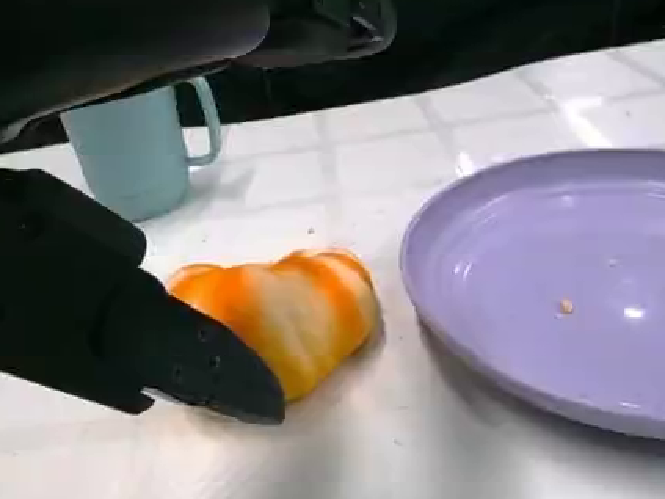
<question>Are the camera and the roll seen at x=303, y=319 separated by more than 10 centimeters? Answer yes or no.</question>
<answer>Yes.</answer>
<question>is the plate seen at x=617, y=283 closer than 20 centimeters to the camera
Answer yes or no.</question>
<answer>No.</answer>
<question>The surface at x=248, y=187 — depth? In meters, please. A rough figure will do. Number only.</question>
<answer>0.44</answer>
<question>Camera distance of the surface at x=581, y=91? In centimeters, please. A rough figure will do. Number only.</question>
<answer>50</answer>
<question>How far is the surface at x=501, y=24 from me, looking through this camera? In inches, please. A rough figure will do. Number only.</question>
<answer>30</answer>
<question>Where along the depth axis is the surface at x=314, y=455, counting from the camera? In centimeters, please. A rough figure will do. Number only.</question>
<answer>24</answer>
